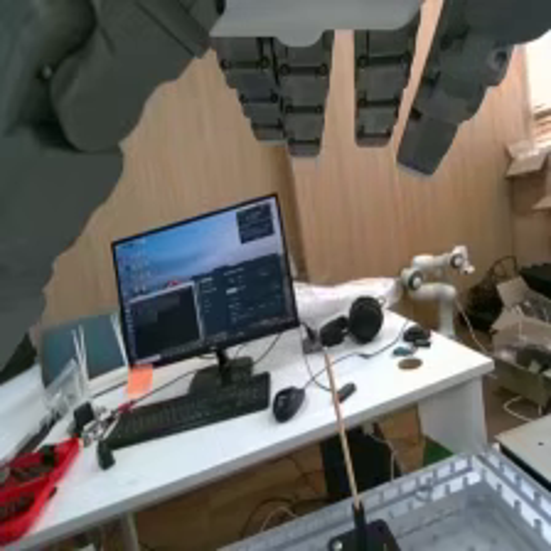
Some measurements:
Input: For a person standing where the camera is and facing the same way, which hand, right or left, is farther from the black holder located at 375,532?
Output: Left
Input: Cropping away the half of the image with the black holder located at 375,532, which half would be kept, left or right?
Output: Left
